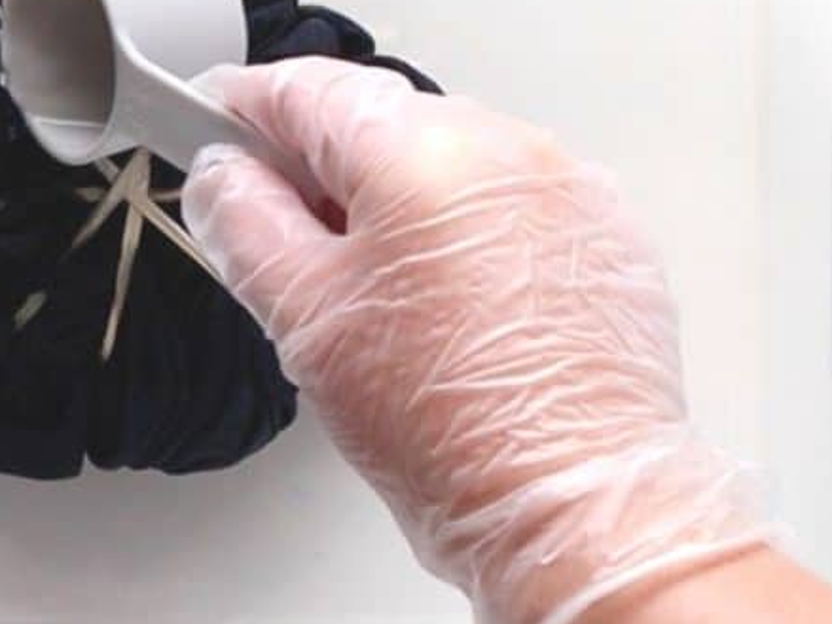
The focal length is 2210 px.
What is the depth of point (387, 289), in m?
0.51
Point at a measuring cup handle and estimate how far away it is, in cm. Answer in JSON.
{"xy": [217, 129], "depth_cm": 54.6}
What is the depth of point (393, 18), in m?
0.71
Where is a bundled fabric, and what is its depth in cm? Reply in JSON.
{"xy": [71, 245], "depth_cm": 63.4}
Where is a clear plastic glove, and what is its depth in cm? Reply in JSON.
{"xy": [470, 346], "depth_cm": 50.4}
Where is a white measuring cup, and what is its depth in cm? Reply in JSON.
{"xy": [127, 50], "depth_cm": 55.1}
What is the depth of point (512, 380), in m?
0.50
